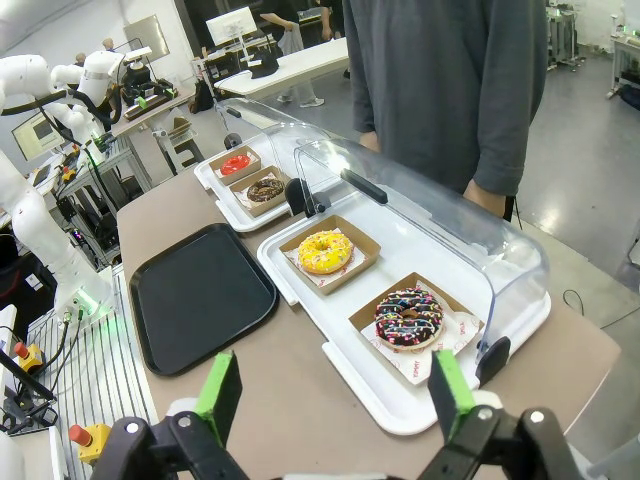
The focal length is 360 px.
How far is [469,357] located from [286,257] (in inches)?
13.70

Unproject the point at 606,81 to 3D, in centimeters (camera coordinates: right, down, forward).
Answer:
(315.2, -183.1, 277.2)

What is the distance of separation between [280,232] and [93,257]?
2178 mm

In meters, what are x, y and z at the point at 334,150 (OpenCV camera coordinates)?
(0.022, -0.152, 0.552)

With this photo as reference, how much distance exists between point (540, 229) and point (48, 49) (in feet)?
22.543

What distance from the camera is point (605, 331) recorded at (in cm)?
110.7

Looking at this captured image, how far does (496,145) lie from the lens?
1.703 ft

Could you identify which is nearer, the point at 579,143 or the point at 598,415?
the point at 598,415

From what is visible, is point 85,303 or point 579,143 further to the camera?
point 579,143

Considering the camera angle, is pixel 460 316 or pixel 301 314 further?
pixel 301 314

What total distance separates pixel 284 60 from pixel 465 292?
2039 millimetres

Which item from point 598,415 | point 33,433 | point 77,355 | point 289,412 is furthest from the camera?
point 598,415

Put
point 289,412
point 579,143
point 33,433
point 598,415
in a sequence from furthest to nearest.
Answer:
point 579,143, point 598,415, point 33,433, point 289,412

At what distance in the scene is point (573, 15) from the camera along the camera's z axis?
9.187 ft

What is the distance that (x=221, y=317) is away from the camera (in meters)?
0.592

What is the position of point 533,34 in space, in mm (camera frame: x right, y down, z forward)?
(313, -313, 400)

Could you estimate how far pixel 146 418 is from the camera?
625mm

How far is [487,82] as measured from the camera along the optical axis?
0.477 m

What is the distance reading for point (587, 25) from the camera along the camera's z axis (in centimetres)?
305.7

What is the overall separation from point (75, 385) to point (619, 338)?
6.076 ft

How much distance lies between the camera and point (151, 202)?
995mm

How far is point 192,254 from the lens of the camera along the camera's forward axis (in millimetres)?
749

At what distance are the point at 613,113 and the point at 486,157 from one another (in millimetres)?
3043
